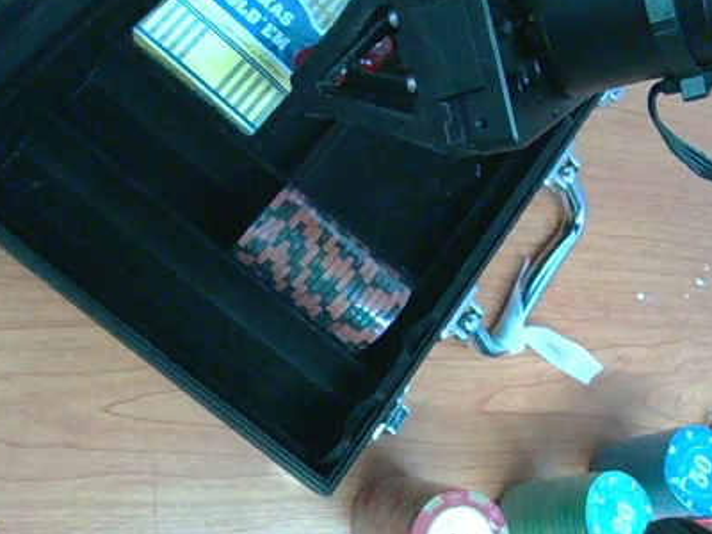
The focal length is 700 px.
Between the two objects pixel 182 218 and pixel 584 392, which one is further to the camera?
pixel 584 392

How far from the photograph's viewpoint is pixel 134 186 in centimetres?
28.6

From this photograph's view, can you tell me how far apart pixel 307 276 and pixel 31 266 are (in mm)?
106

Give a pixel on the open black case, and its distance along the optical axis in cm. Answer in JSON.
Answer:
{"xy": [88, 235], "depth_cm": 28.5}

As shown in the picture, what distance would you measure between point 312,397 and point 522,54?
0.16 m

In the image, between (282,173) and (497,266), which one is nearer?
(282,173)

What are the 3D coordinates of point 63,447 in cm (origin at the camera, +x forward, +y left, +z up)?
(27.5, 12.1, -7.4)

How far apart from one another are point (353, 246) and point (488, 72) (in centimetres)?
10.9

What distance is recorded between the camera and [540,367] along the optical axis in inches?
13.96

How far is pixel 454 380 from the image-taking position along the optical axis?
0.34 metres

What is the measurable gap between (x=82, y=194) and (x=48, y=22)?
0.222 ft

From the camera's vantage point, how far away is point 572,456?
0.35 m

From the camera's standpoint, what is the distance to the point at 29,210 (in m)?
0.28

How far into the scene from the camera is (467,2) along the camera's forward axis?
193 mm

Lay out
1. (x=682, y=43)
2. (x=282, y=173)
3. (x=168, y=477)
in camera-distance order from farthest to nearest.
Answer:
(x=282, y=173)
(x=168, y=477)
(x=682, y=43)

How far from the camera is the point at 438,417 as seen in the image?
0.33 metres

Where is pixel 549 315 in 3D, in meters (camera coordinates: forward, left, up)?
(0.363, -0.099, -0.026)

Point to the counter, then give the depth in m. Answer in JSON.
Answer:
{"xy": [16, 467], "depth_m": 0.268}

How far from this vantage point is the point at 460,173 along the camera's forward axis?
351 mm
